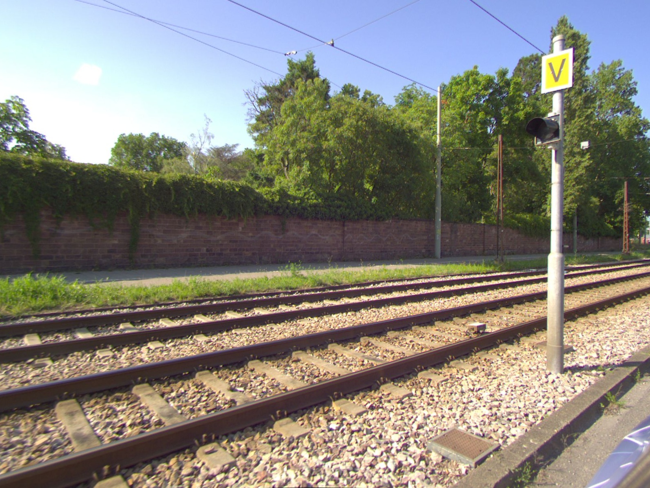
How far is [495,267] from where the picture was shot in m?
18.8

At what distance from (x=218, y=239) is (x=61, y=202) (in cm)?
545

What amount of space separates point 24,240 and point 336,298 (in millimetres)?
9212

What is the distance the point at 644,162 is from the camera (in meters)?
57.3

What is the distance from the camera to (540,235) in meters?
36.6

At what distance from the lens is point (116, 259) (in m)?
13.2

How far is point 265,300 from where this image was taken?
8.65 m

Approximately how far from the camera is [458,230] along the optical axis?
2777 centimetres

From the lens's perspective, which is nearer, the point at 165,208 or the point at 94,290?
the point at 94,290

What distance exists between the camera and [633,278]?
652 inches

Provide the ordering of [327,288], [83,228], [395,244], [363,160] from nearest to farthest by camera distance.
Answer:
[327,288]
[83,228]
[363,160]
[395,244]

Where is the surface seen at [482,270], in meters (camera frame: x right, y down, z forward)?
(6.92, 1.13, 17.97)

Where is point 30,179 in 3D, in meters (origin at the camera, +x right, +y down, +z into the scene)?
(-8.34, -1.74, 11.16)

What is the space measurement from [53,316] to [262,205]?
10074 mm

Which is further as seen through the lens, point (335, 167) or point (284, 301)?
point (335, 167)

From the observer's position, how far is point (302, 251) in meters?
18.6

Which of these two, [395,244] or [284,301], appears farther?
[395,244]

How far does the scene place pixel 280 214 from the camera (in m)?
17.4

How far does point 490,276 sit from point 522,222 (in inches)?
884

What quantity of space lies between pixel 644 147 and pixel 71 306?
7144cm

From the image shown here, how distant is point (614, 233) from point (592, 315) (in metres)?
54.3

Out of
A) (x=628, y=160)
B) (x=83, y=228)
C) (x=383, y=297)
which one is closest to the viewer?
(x=383, y=297)

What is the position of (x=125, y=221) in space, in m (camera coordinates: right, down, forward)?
(-6.68, -0.73, 13.33)
